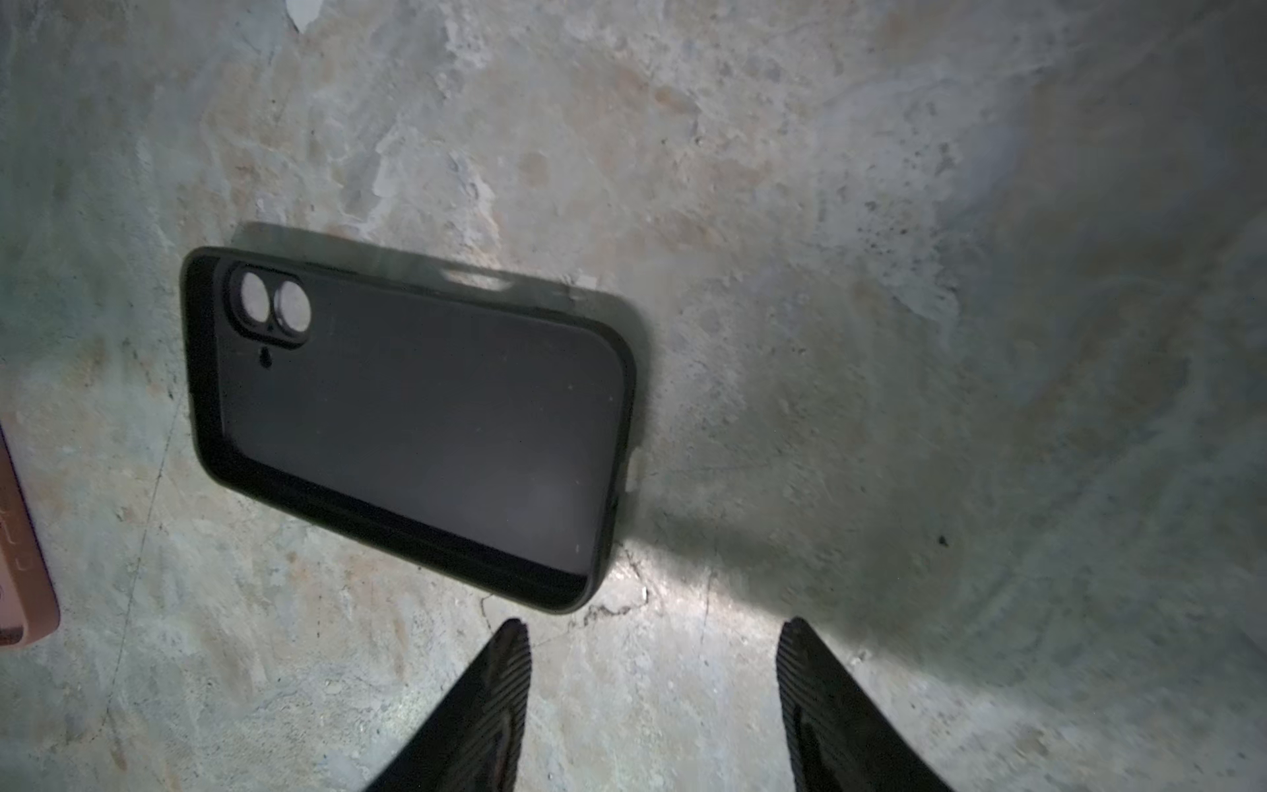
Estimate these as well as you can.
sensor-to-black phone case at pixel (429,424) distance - 13.3 centimeters.
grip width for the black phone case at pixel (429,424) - 7.7 centimeters.
